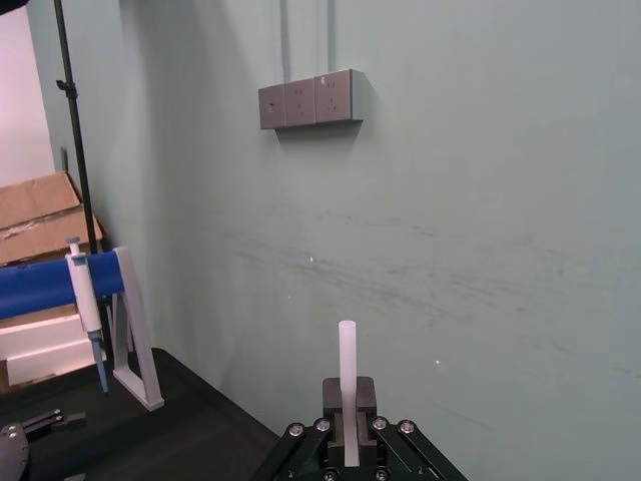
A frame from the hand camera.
Query: Tell me the distance from the viewpoint to point (510, 400). Answer in millimeters.
Result: 623 mm.
Query: What is the depth value of point (129, 212) (millimeters)?
Result: 1609 mm.
Query: Can you see whether point (168, 76) or point (428, 66) is farther from the camera?
Result: Point (168, 76).
Query: How far into the scene is point (499, 459), counting from the camera (millimeters)?
Result: 653 mm.
Query: Point (129, 212) to point (597, 235), how far (millimeters)?
Result: 1600 mm.
